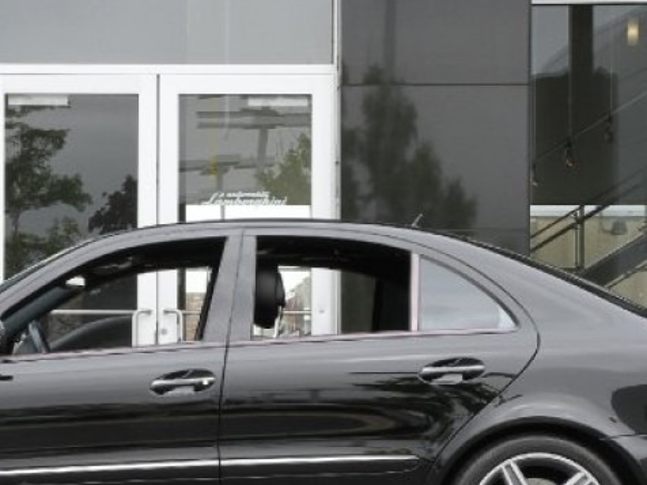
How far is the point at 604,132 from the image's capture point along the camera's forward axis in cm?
1477

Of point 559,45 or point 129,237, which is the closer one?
point 129,237

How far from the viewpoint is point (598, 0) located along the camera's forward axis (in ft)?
48.8

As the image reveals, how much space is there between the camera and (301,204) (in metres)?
13.6

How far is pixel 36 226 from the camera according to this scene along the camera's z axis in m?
13.4

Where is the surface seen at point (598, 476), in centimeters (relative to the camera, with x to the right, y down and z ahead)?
(105, 89, 778)

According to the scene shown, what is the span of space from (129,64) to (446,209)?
2.32 metres

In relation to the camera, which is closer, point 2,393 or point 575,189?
point 2,393

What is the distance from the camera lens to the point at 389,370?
7.80 m

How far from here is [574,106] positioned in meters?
14.8

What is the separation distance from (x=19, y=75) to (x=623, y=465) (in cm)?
667

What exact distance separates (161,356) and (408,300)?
3.38 feet

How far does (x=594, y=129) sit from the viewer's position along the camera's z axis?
14771mm

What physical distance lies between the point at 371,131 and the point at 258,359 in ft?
18.7

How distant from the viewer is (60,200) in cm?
1341

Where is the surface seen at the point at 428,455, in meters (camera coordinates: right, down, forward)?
(0.40, 0.82, 7.75)

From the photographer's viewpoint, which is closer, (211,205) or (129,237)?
(129,237)

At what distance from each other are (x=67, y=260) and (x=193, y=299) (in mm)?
545

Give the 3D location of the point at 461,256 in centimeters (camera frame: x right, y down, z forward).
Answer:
(55, 6, 814)

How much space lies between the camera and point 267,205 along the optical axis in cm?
1351

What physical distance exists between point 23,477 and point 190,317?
3.25 ft
